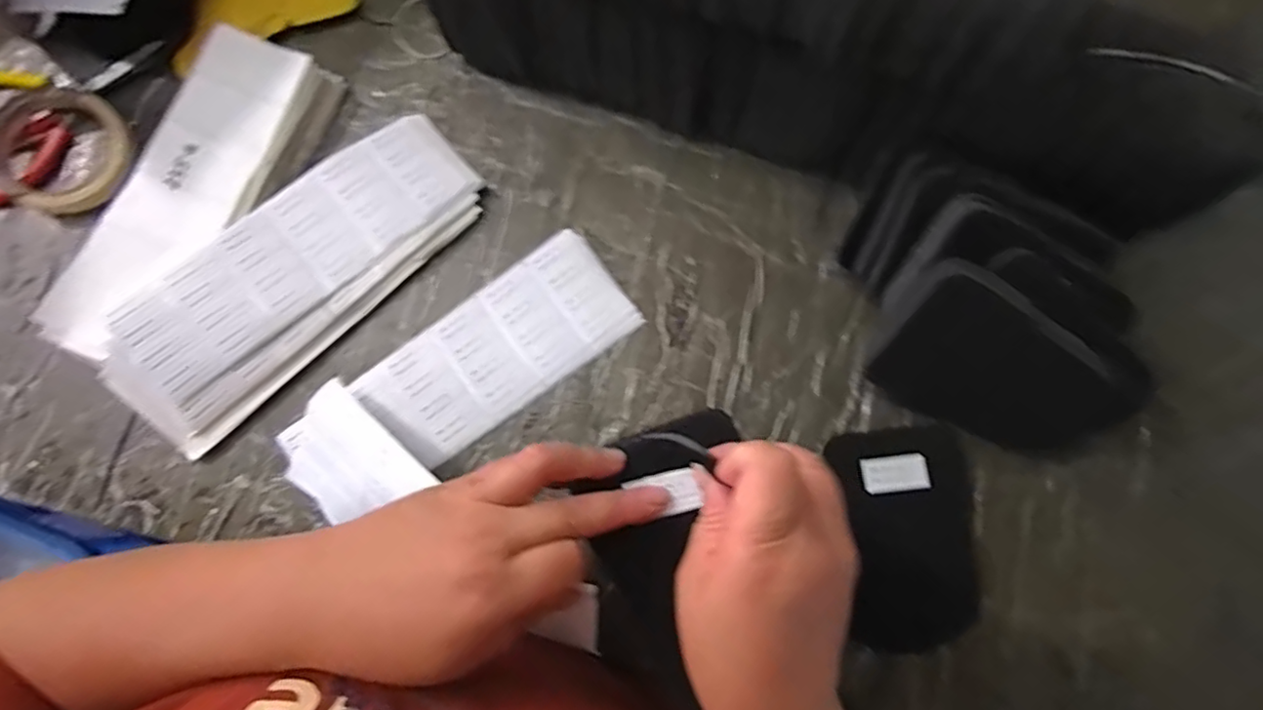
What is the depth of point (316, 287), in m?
0.42
